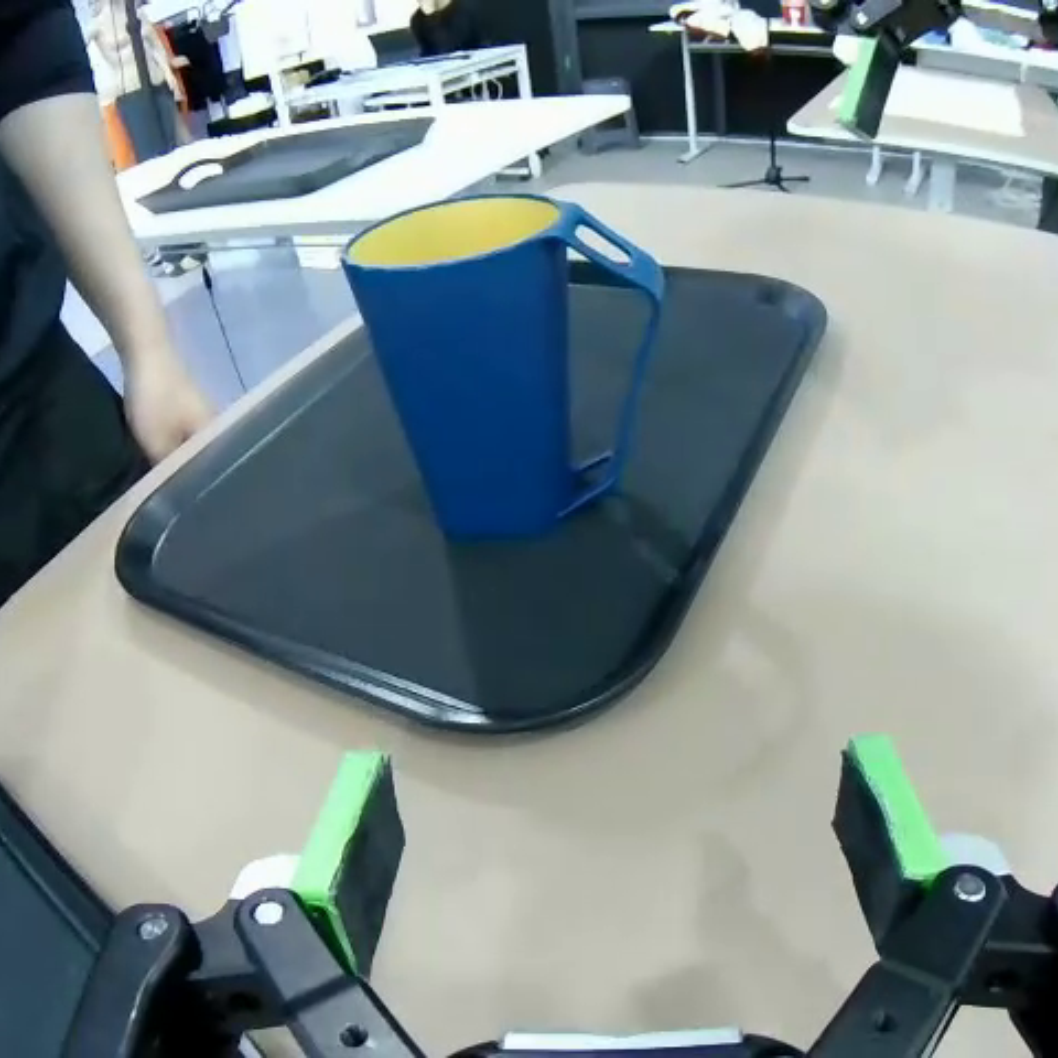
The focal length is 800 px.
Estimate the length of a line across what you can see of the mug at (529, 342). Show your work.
Actual span: about 12.9 cm
Opposite edges: (475, 196), (590, 502)
Span in pixels = sqrt((590 - 475)^2 + (502 - 196)^2) = 327 px
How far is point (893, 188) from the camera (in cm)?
357.8
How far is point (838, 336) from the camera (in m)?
0.430
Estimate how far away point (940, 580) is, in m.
0.279
